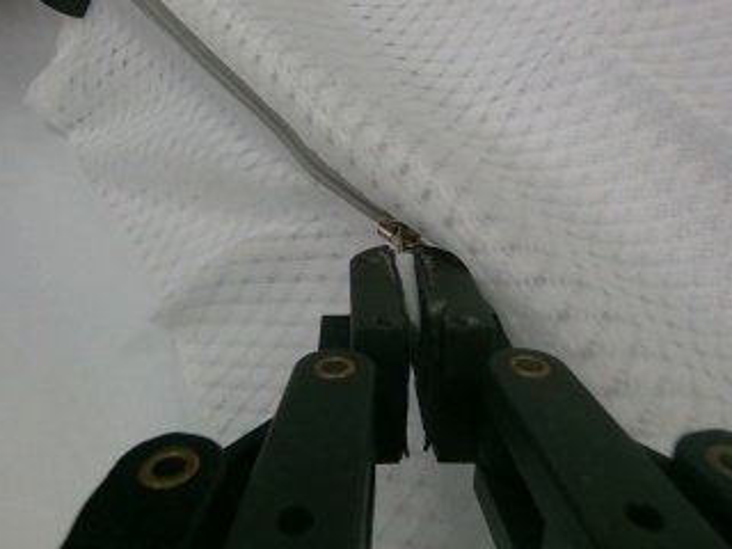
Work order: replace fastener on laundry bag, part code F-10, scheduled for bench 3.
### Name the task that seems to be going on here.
Pulling a zipper

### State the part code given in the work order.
The part code in the work order is F-10.

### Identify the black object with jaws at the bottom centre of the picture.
A robotic gripper

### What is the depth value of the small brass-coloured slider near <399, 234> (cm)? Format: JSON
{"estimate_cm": 10.2}

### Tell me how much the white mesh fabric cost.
The photo can't show what the fabric cost, so I can't tell.

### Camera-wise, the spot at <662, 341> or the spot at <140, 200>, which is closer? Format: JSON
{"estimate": "spot at <662, 341>"}

